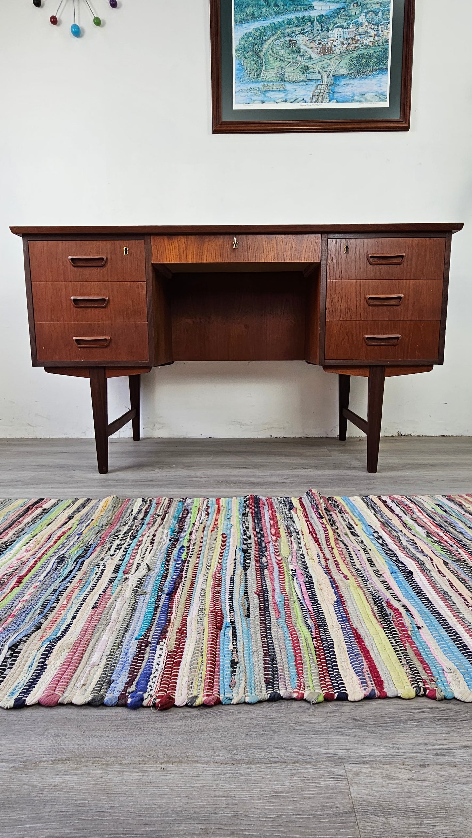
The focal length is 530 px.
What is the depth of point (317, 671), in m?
0.824
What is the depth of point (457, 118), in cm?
198.2
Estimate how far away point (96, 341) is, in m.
1.572
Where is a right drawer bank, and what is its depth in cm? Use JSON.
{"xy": [383, 299], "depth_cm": 154.7}
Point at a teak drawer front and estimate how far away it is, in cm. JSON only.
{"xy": [236, 253], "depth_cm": 152.7}
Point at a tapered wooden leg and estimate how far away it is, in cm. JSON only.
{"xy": [375, 416], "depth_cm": 161.8}
